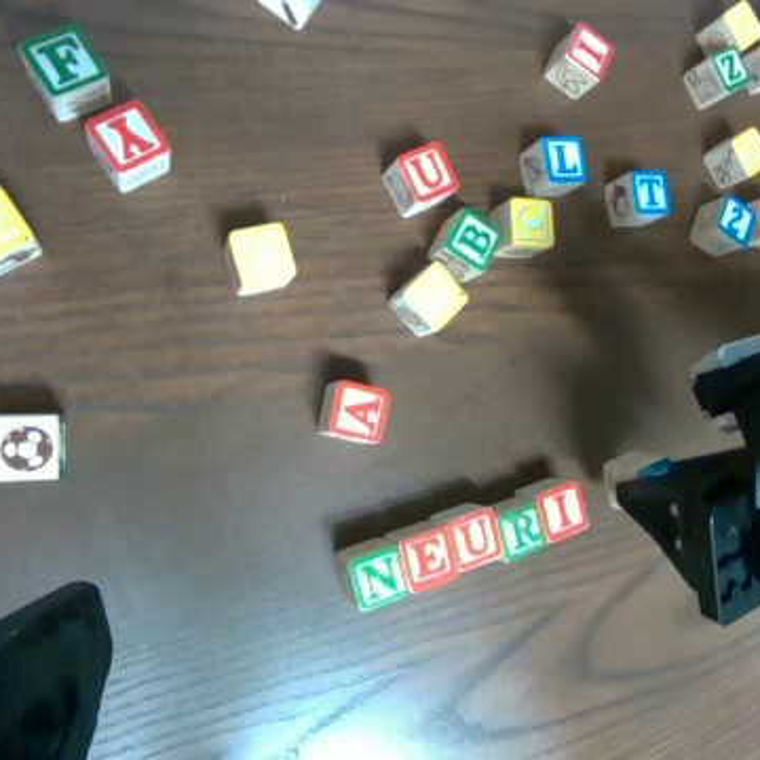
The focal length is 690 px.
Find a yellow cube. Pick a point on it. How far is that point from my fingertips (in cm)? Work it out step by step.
Where the fingertips would meet: pixel (428, 623), depth ≈ 9.5 cm
Yellow cube: pixel (258, 256), depth ≈ 36.4 cm
Forward = object depth − fingertip depth = 36.4 − 9.5 = 26.9 cm
Right of the fingertips ≈ -9.3 cm
Down from the fingertips ≈ -10.0 cm
Straight-line distance = √(forward² + right² + down²) = √(26.9² + (-9.3)² + (-10.0)²) = 30.2 cm
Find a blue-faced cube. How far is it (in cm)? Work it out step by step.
Position in the image: (638, 193)
Edge pixels: (606, 203), (673, 192)
Apparent size = √((673 − 606)² + (203 − 192)²) = 68 px
Real size ≈ 4.5 cm
Depth = focal length × real size / apparent size = 690 × 4.5 / 68 = 45.7 cm
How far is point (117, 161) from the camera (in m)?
0.35
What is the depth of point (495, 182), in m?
0.46
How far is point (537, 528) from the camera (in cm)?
41.3
